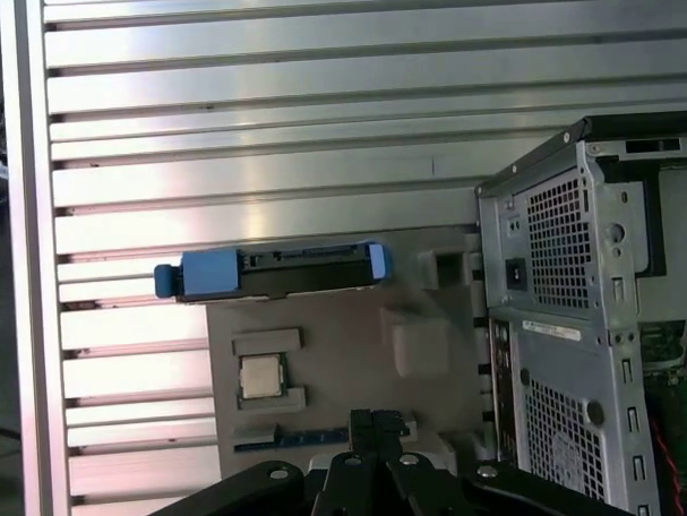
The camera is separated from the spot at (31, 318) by 369 millimeters.
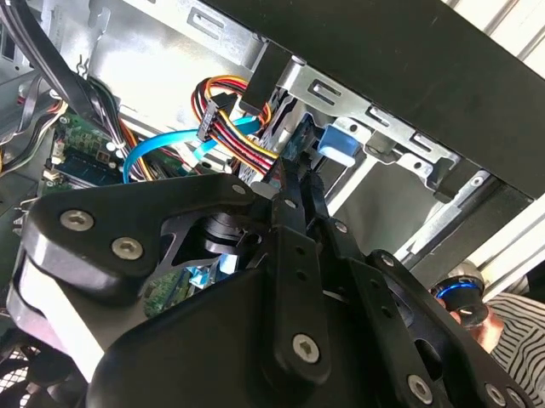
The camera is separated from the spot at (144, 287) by 71 millimeters.
